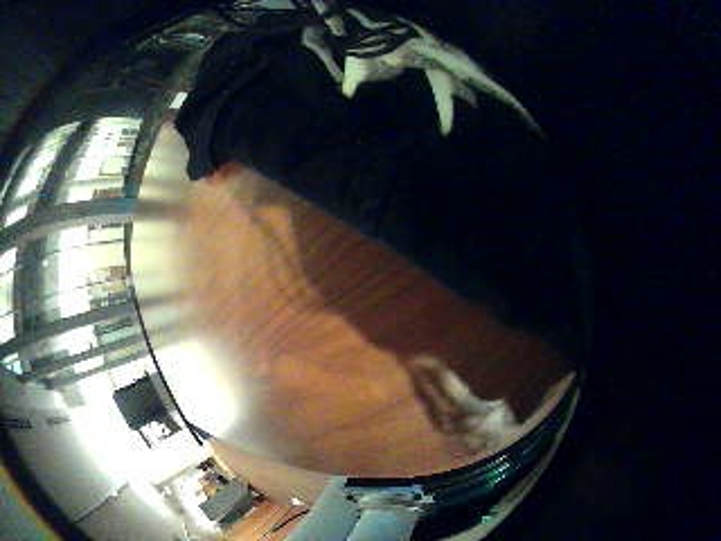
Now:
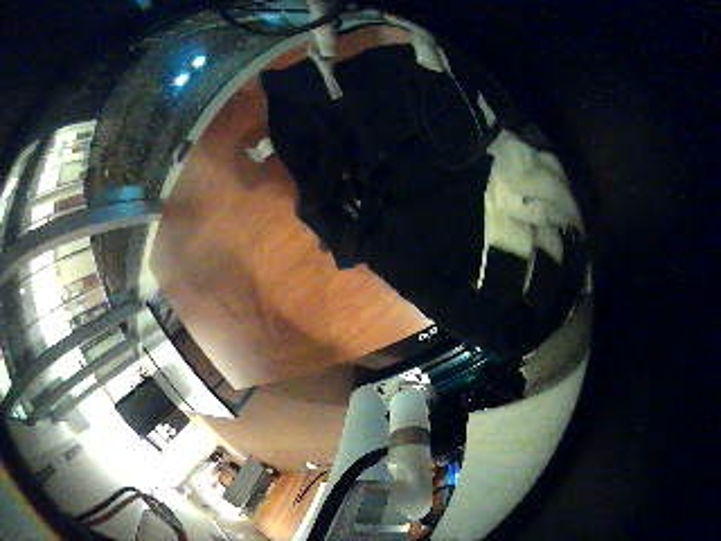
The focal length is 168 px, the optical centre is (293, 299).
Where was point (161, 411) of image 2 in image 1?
[159, 410]
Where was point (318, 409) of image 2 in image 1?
hidden
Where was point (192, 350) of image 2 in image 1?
hidden
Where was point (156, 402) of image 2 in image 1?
[156, 400]
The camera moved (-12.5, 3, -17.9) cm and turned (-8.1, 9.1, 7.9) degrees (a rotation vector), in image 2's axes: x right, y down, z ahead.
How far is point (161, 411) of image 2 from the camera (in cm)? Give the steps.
In image 1: (159, 410)
Lens distortion: too large to triangulate
Depth by eye ~ 311.4 cm
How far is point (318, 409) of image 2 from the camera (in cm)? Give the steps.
In image 1: hidden, so can't triangulate
Depth by eye ~ 160.3 cm
